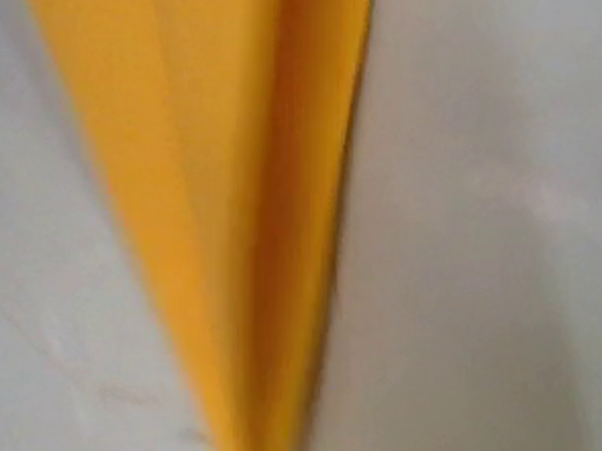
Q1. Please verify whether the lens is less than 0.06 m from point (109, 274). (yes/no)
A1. no

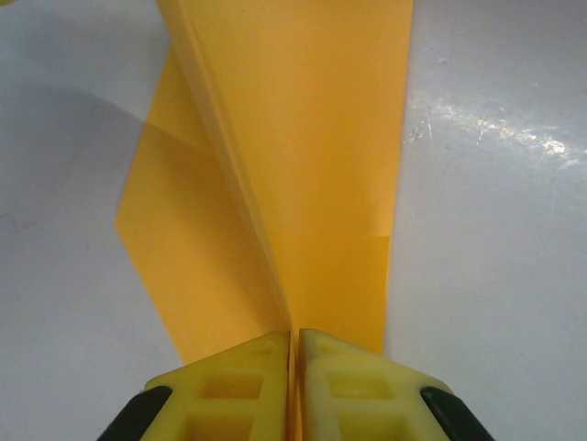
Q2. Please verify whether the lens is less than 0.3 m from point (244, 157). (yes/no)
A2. yes

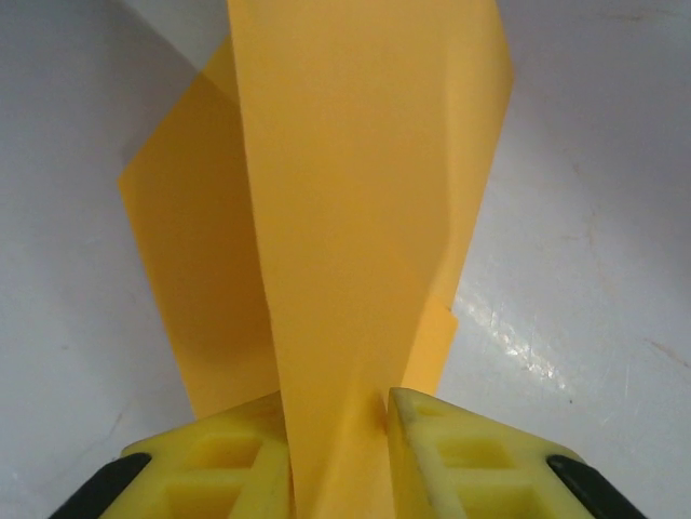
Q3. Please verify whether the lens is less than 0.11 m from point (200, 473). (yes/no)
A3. yes

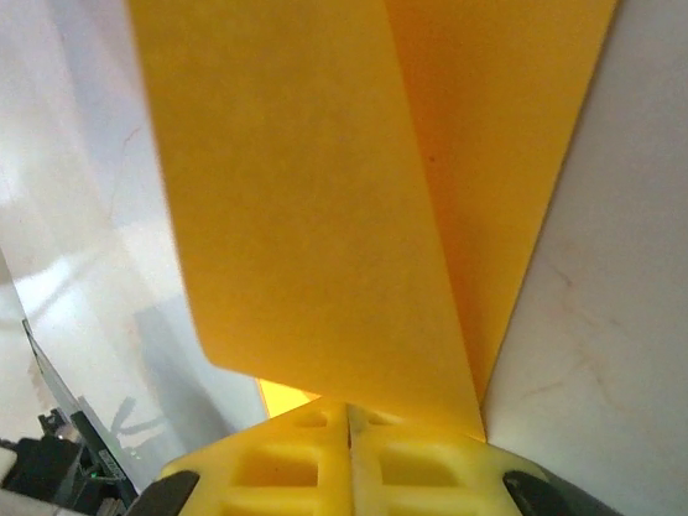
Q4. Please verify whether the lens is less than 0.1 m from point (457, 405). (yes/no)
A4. yes

